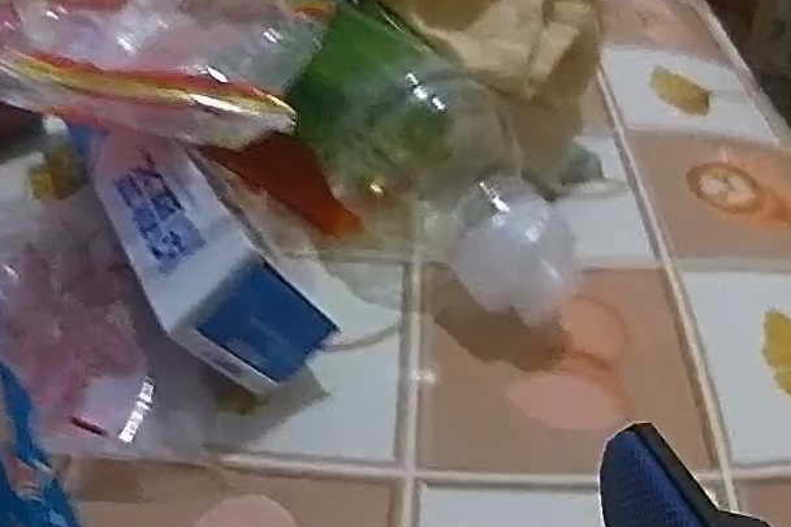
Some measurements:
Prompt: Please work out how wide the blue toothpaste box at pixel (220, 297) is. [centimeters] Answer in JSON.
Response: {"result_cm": 3.5}

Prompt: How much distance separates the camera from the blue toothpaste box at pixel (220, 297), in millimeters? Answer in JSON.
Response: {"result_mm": 214}

